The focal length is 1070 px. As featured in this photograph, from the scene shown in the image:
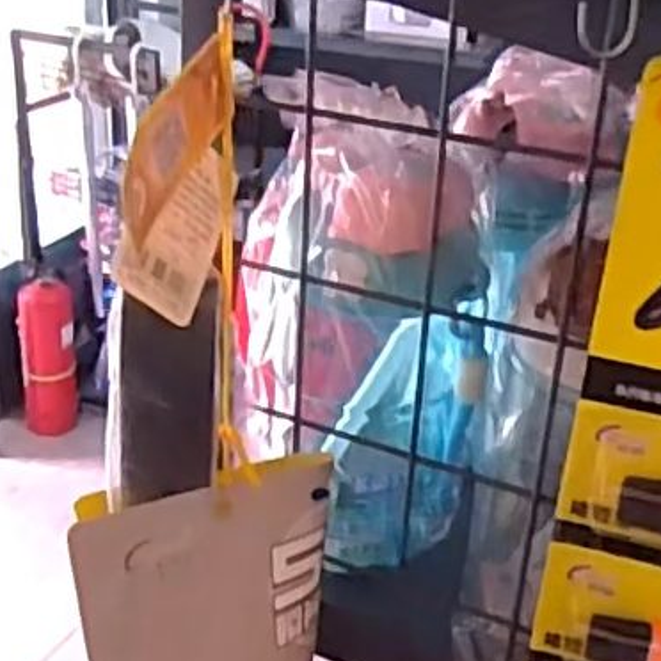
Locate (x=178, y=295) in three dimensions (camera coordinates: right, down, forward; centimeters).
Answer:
(-5.3, -1.2, 37.4)

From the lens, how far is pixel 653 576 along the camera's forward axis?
33.6 centimetres

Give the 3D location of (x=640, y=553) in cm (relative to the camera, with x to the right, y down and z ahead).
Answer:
(9.6, 6.9, 33.2)

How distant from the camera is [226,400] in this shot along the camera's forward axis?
411mm

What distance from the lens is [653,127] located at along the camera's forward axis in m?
0.303

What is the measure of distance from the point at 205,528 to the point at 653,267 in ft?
0.660

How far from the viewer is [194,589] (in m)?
0.416

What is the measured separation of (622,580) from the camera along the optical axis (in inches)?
13.32

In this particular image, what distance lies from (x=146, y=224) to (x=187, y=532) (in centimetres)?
12.8

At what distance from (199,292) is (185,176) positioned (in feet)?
0.134

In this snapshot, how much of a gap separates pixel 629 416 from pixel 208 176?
16.8cm

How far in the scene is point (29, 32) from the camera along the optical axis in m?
2.503

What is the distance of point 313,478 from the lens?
17.09 inches

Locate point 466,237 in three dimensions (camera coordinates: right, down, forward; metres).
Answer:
(0.055, -0.038, 0.438)

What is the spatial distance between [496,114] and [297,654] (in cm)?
25.3

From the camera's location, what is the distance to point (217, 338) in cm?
39.7

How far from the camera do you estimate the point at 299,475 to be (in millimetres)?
432

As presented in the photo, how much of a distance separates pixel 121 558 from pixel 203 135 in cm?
15.9
